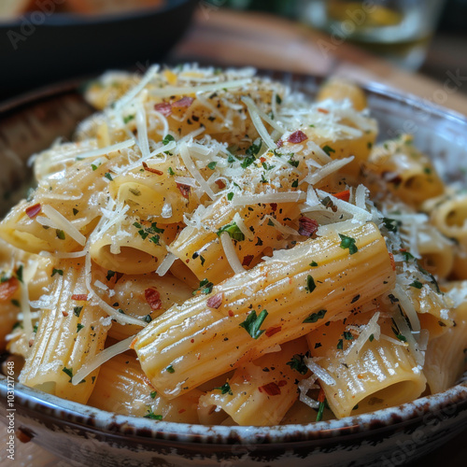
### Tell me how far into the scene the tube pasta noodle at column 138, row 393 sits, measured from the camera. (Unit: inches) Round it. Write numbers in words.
six inches

